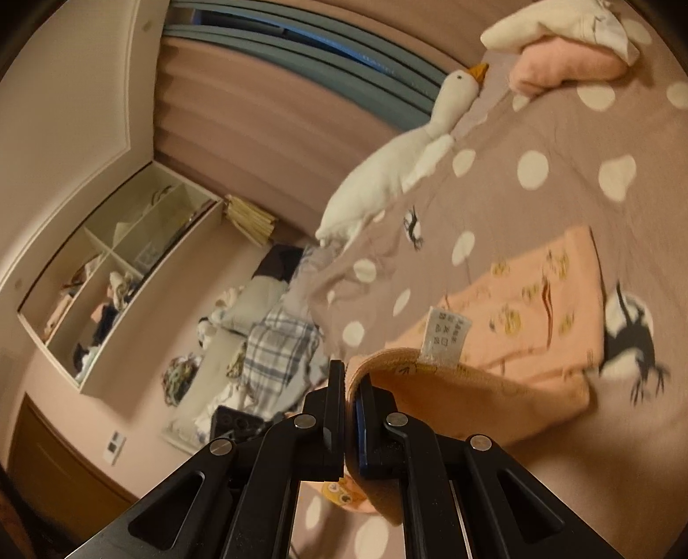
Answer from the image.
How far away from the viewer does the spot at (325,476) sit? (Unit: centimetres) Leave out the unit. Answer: 6.4
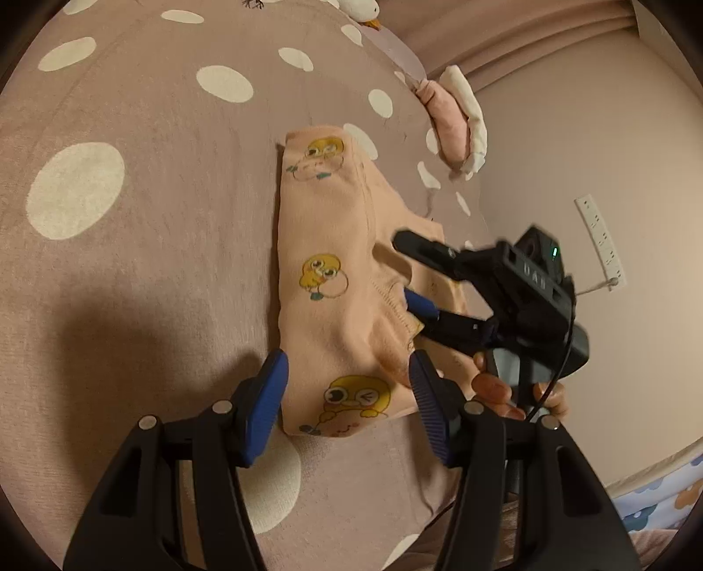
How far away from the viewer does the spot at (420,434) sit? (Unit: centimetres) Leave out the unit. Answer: 20.3
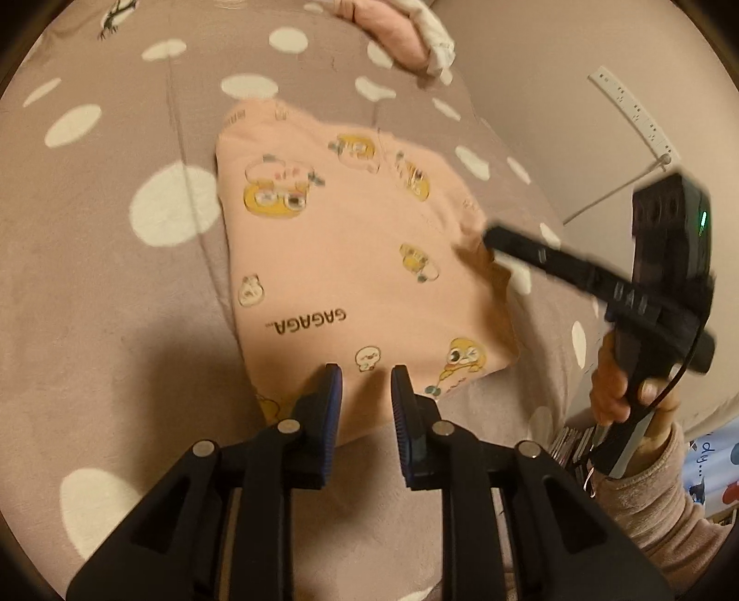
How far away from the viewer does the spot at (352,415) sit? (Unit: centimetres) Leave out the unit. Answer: 12.0
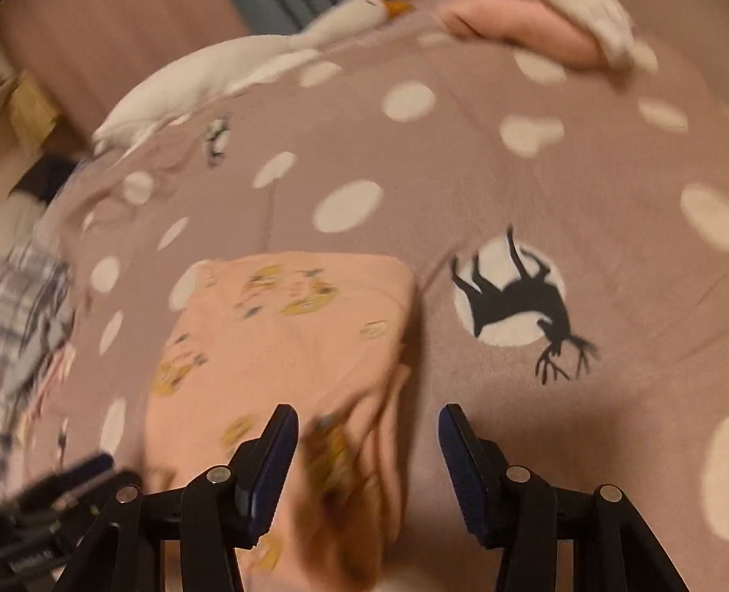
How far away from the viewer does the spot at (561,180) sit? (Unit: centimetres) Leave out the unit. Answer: 21.7
